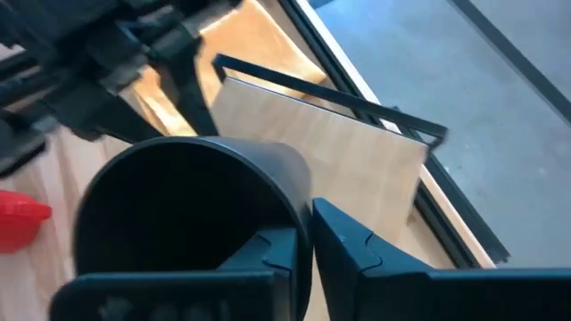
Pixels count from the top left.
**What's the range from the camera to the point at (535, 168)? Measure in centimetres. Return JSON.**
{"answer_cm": 121.4}

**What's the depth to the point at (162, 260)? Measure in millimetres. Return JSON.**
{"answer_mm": 125}

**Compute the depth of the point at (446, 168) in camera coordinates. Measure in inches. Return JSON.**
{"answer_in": 48.5}

